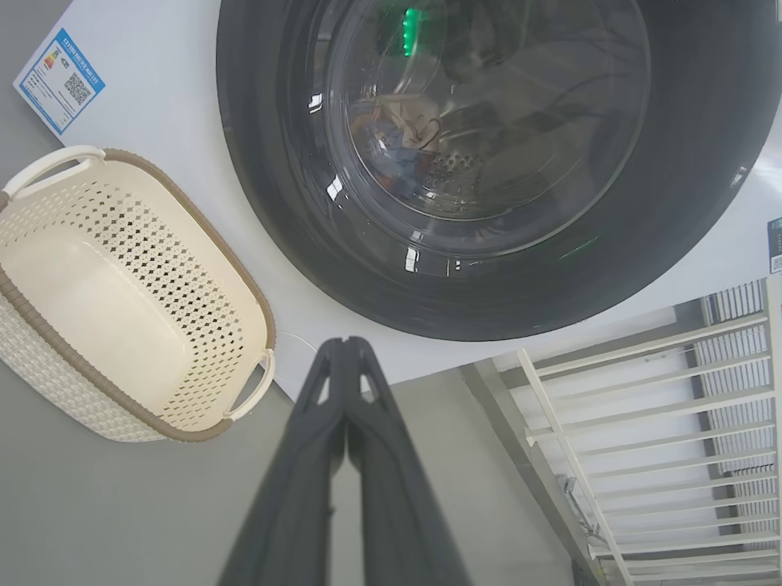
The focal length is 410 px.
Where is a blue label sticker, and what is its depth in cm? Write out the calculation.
Location: (62, 84)
Edges: (37, 60), (87, 105)
Span in pixels = sqrt((87 - 37)^2 + (105 - 60)^2) = 67 px
Physical span ≈ 7.2 cm
Depth = focal length * physical span / span in pixels = 410 * 7.2 / 67 = 44.1 cm
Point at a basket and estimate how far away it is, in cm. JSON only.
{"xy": [110, 299], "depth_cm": 48.9}
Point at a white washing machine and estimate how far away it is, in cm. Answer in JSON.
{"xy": [599, 151], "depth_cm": 38.4}
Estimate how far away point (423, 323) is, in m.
0.461
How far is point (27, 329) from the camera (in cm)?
32.1
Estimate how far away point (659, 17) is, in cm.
30.6
